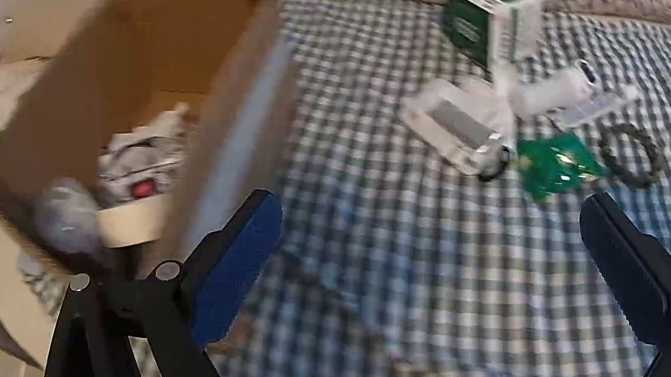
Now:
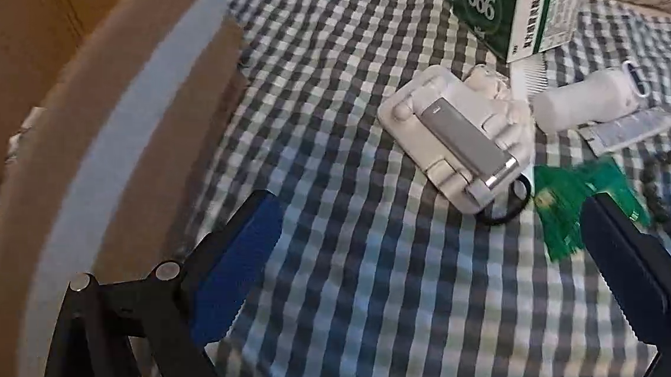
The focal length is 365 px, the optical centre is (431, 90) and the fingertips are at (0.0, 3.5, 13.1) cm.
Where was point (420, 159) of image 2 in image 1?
[434, 143]
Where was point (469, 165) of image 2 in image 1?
[469, 143]
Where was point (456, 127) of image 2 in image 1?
[457, 119]
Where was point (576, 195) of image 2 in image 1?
[546, 158]
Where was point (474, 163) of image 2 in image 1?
[473, 141]
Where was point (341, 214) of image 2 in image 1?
[381, 184]
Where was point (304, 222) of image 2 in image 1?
[355, 192]
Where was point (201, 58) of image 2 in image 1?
[278, 89]
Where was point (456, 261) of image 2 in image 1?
[463, 206]
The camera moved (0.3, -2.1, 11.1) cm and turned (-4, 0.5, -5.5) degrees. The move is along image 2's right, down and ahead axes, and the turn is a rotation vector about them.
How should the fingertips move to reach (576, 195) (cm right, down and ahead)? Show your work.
Same point in image 1: (546, 158)
Lens distortion: too large to triangulate
Depth ~ 22.1 cm
Right of the camera ~ 9.6 cm
Down from the camera ~ 7.0 cm
Offset = (right, down, depth) - fingertips = (9.6, 7.0, 22.1) - (0.0, 3.5, 13.1) = (9.6, 3.5, 9.0) cm
Between the fingers? no
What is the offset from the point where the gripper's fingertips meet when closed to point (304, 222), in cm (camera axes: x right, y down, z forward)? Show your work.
Same point in image 1: (355, 192)
Lens distortion: too large to triangulate
Depth ~ 20.7 cm
Right of the camera ~ -7.9 cm
Down from the camera ~ 8.3 cm
Offset = (right, down, depth) - fingertips = (-7.9, 8.3, 20.7) - (0.0, 3.5, 13.1) = (-7.9, 4.8, 7.6) cm
Between the fingers? no
